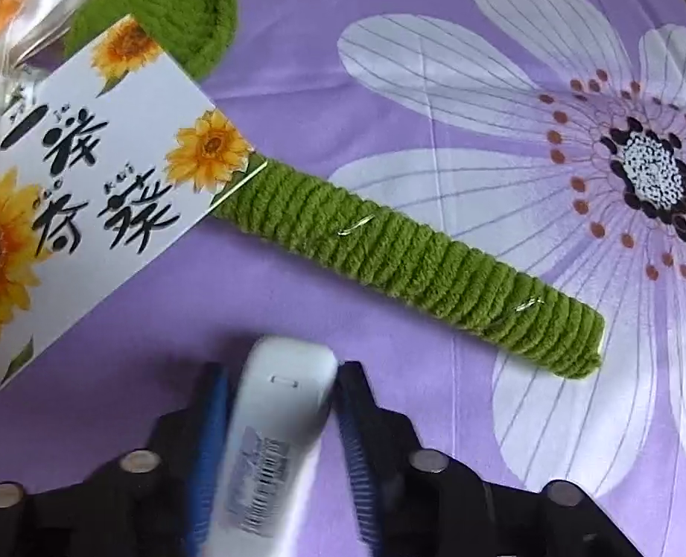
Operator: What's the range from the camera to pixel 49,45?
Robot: ~13.7 centimetres
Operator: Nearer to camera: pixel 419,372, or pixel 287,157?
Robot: pixel 419,372
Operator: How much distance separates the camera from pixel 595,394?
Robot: ~12.8 centimetres
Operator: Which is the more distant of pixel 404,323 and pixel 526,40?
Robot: pixel 526,40
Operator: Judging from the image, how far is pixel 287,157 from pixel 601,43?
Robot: ~16.4 centimetres
